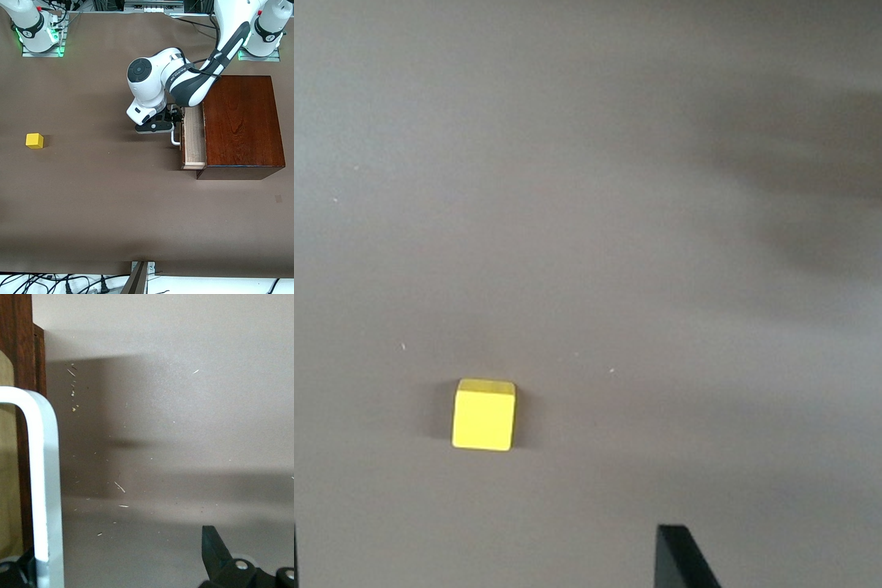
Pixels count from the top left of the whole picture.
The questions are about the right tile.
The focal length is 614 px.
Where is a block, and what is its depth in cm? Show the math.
Location: (484, 415)
Edges: (481, 450), (486, 379)
Apparent span = √((486 − 481)² + (450 − 379)²) = 71 px
Real span ≈ 6.2 cm
Depth = focal length × real span ÷ apparent span = 614 × 6.2 ÷ 71 = 53.6 cm
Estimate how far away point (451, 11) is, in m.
0.522
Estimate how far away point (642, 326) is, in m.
0.556
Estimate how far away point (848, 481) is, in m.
0.574
